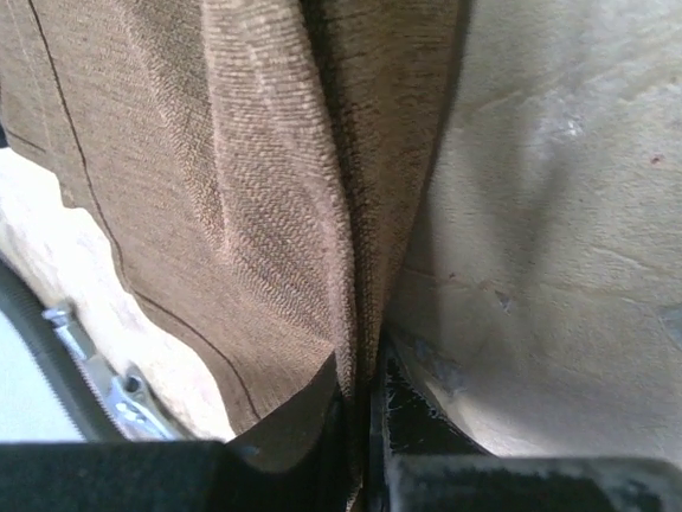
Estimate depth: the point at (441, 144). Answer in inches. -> ~4.1 inches
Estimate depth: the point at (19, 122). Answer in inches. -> ~10.5 inches
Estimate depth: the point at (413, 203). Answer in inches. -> ~4.5 inches
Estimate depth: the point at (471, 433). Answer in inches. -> ~5.4 inches
